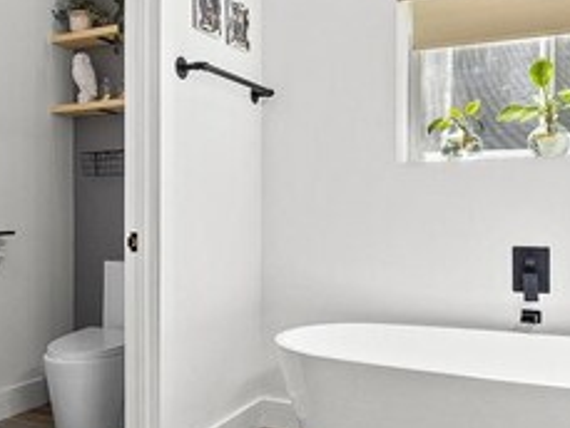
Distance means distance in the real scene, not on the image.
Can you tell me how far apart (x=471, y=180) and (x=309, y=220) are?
26.6 inches

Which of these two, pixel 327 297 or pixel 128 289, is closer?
pixel 128 289

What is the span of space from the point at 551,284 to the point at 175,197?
55.0 inches

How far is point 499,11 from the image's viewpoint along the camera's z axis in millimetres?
2715

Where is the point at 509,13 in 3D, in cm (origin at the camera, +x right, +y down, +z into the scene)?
(84, -78, 270)

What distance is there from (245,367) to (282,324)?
25 cm

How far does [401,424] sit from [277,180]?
130 cm

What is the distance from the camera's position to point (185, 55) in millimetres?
2384

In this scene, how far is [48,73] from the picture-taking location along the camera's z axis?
3253mm

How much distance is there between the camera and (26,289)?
312cm

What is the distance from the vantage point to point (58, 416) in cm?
263

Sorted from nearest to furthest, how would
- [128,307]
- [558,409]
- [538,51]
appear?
[558,409]
[128,307]
[538,51]

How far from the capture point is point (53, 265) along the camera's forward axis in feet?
10.9

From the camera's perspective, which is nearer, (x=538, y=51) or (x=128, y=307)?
(x=128, y=307)

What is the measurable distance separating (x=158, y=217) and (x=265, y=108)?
98cm

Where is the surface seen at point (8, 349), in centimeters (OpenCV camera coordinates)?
(-129, 63, 301)

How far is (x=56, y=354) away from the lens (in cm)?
259

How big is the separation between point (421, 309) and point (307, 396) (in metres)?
0.78

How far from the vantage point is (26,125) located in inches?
123

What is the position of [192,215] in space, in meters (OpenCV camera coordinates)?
(-0.35, 0.00, 2.45)

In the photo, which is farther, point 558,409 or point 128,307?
point 128,307

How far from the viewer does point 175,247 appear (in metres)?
2.34

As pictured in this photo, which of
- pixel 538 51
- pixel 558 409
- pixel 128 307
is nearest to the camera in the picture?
pixel 558 409
